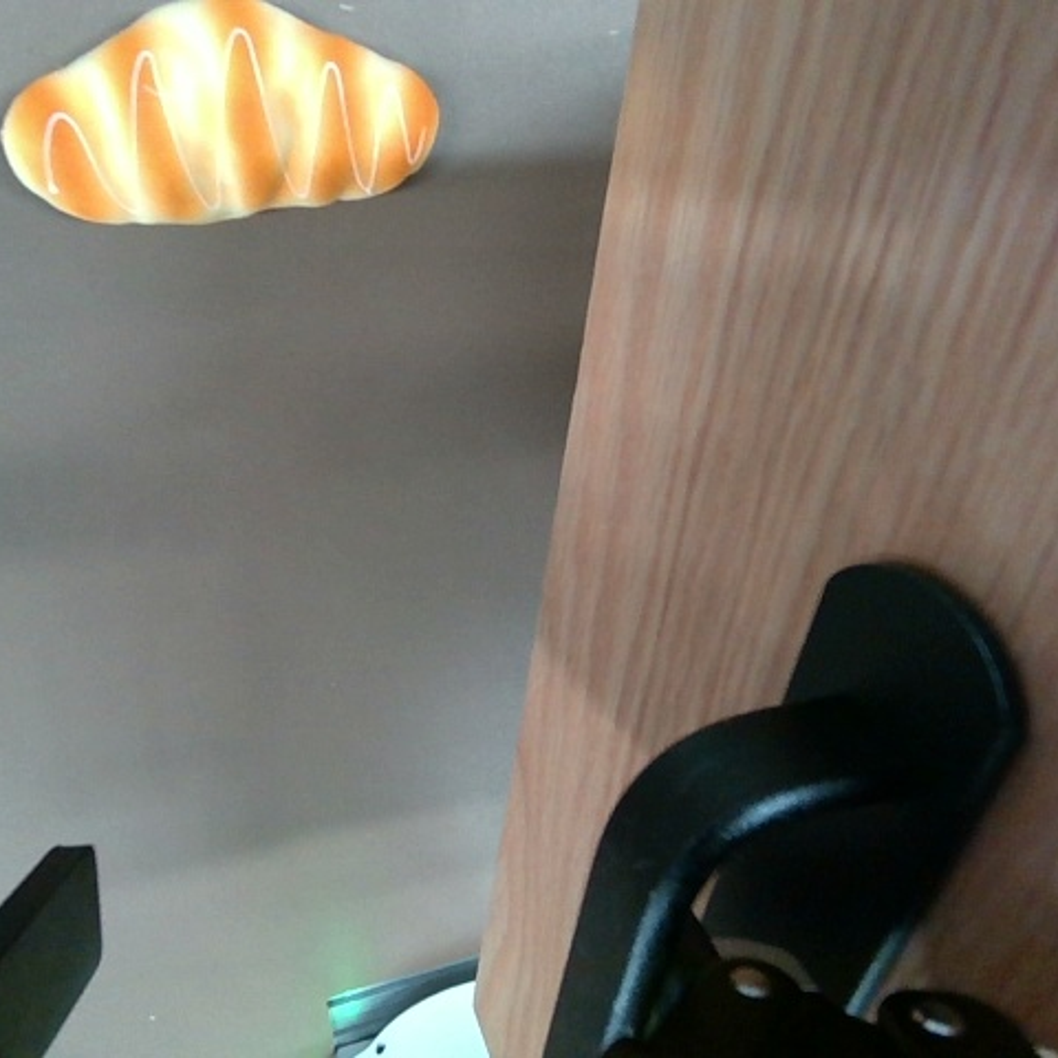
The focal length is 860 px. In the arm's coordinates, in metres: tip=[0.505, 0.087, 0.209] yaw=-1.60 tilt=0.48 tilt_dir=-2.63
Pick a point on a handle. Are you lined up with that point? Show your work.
Handle: pixel (907, 662)
Going straight down, the gripper lands at: (233, 395)
Error right in the picture ≈ 0.069 m
Error up in the picture ≈ 0.058 m, after correcting for the viewing angle (in raw pixels, the point is below the landing spot)
Picture right, in the arm's axes = (cos(yaw), sin(yaw)) = (cos(-1.60), sin(-1.60)) = (-0.029, -1.000)
Picture up, in the arm's axes = (-sin(yaw), cos(yaw)) = (1.000, -0.029)
Move = error right × picture right + error up × picture up = 0.069 × (-0.029, -1.000) + 0.058 × (1.000, -0.029) = (0.056, -0.071) m
Target = tip + move = (0.505, 0.087) + (0.056, -0.071) = (0.561, 0.016) m
Distance to move = √(0.056² + (-0.071)²) = 0.090 m
Lined up (within 0.02 m)? 0.090 ≥ 0.02, so no
